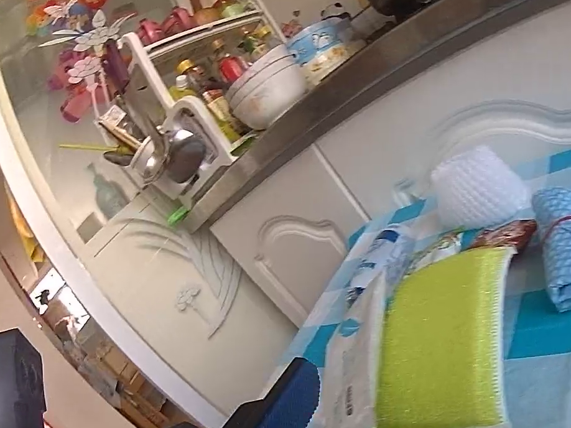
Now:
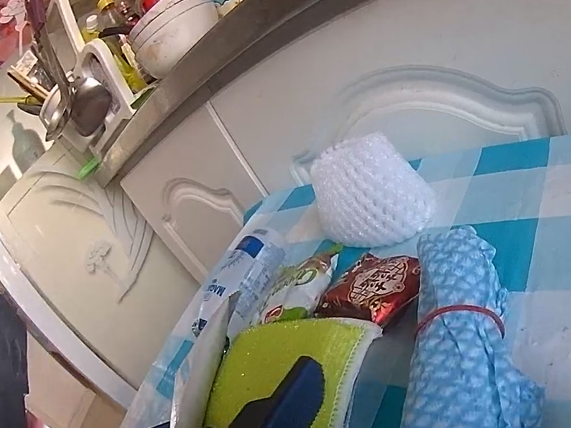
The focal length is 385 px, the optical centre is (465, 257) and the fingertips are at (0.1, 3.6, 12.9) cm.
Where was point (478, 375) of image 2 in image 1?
out of view
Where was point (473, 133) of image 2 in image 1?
[541, 146]
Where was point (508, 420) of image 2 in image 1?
out of view
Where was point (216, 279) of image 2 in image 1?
[366, 259]
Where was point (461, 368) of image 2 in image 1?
out of view
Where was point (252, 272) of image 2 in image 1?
[394, 252]
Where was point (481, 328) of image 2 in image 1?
out of view
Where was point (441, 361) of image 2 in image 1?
[565, 243]
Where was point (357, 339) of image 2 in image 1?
[503, 253]
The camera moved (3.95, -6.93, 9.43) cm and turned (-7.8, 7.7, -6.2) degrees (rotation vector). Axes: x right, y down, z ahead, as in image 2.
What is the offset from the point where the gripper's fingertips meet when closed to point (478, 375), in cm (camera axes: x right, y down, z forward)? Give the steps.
In image 1: out of view, so can't triangulate
Estimated depth: about 12.2 cm
Right of the camera: about 0.4 cm
Down from the camera: about 3.9 cm
Offset = (right, down, depth) - fingertips = (0.4, 3.9, 12.2) - (0.1, 3.6, 12.9) = (0.3, 0.3, -0.7) cm
Between the fingers? yes
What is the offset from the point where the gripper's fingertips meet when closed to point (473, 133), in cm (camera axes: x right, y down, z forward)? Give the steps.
In image 1: (541, 146)
Lens distortion: small
Corrected for the turn = (541, 146) rotated by (7.8, -7.7, 6.2) degrees = (505, 96)
Disparity in y = 96 - 133 = -37 px
Pixels from centre = 96 - 257 = -161 px
Depth = (focal length * move down - pixels from centre * move ahead) / disparity = (385 * (-6.93) - (-161) * 9.43) / (-37) = (-2668.05 - (-1518.23)) / (-37) = -1149.82 / (-37) = 31.1 cm
Right of the camera: about 0.7 cm
Down from the camera: about -10.4 cm
Offset = (right, down, depth) - fingertips = (0.7, -10.4, 31.1) - (0.1, 3.6, 12.9) = (0.6, -14.0, 18.2) cm
Between the fingers? no
